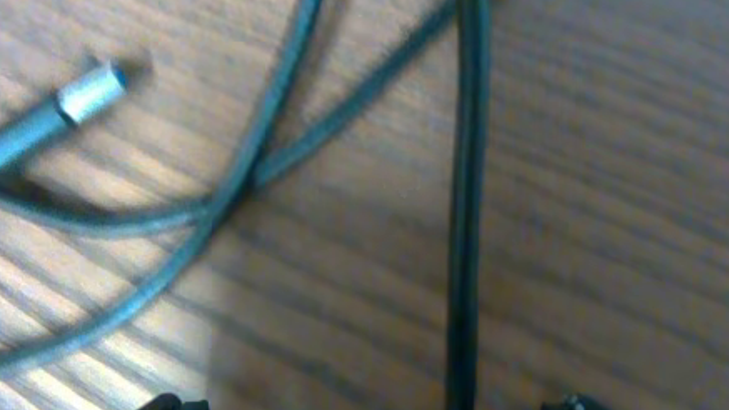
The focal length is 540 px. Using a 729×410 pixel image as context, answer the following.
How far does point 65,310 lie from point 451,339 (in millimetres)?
79

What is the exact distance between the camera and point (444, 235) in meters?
0.104

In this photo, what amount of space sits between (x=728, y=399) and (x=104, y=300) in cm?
12.1

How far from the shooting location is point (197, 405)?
0.094m

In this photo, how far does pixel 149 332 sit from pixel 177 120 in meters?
0.044

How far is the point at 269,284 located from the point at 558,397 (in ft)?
0.193

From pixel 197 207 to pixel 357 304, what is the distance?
0.038m

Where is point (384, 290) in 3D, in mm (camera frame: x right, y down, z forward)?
(4, 17, 104)

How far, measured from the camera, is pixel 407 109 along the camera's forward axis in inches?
4.26

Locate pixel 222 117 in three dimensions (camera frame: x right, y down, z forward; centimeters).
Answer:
(-2.9, -1.8, 11.3)

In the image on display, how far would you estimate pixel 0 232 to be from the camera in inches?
4.60

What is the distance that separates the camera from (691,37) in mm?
102

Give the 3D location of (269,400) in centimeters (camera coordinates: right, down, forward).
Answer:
(-1.9, 3.8, 10.4)

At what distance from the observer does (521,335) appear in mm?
99

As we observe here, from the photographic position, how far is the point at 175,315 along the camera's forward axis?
10.9 centimetres

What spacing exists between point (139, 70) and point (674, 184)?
4.32 inches

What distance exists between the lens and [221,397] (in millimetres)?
105

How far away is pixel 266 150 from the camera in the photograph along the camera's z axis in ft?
0.365
